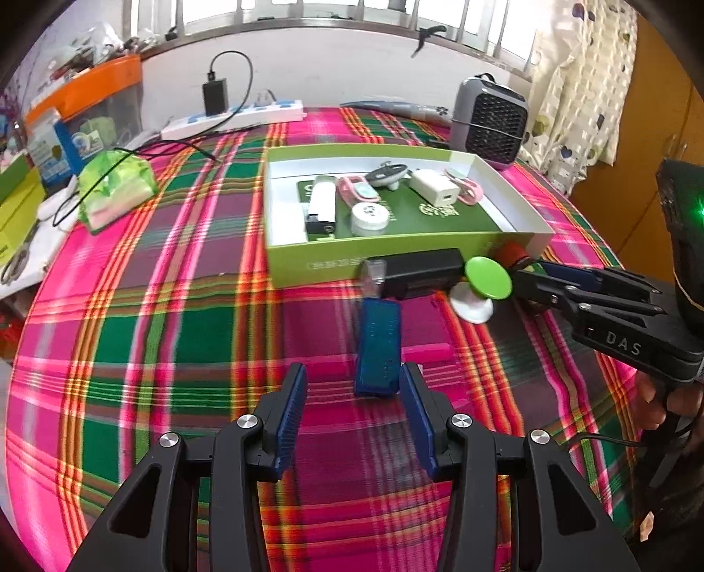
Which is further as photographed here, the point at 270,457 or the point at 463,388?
the point at 463,388

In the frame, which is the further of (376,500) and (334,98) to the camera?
(334,98)

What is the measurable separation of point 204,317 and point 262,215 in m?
0.10

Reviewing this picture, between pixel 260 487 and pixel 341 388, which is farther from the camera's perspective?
pixel 341 388

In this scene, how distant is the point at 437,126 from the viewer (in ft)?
1.45

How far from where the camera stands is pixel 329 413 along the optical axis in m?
0.12

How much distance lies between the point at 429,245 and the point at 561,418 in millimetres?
148

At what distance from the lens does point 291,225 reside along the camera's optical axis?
20.1cm

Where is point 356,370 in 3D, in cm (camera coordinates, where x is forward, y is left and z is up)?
(12.9, -0.3, -3.5)

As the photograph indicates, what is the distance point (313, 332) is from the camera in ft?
0.50

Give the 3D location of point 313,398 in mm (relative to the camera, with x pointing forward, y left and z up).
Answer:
(129, 19, -50)

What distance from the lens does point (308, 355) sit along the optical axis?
0.14m

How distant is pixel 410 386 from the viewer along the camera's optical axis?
99mm

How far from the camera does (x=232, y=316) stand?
15.2 centimetres

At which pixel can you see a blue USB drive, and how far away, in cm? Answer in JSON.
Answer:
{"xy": [379, 348], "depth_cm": 13.5}

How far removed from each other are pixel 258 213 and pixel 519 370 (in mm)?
231

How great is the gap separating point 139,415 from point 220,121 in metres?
0.44

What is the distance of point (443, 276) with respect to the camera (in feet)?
0.52
